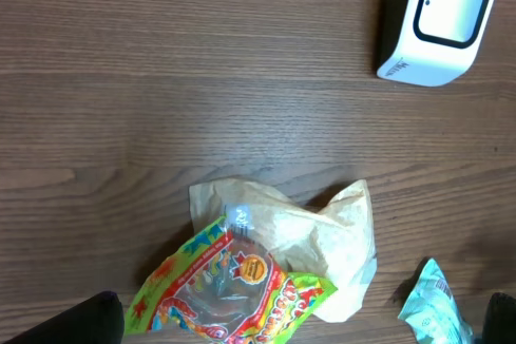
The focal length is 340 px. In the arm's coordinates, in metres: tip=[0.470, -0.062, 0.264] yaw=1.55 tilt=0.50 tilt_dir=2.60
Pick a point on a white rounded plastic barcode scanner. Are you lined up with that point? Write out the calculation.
White rounded plastic barcode scanner: pixel (434, 27)
Where the gripper would land: (233, 220)
Gap right in the image: about 0.188 m
Gap up in the image: about 0.186 m
Image right, in the arm's axes = (cos(yaw), sin(yaw)) = (cos(1.55), sin(1.55)) = (0.021, 1.000)
Image up, in the arm's axes = (-sin(yaw), cos(yaw)) = (-1.000, 0.021)
Move = gap right * image right + gap up * image up = 0.188 * (0.021, 1.000) + 0.186 * (-1.000, 0.021) = (-0.182, 0.192) m
Goal = tip + move = (0.470, -0.062) + (-0.182, 0.192) = (0.288, 0.130) m
Length of the move = sqrt((-0.182)^2 + 0.192^2) = 0.265 m
Lined up (within 0.02 m)? 0.265 >= 0.02, so no
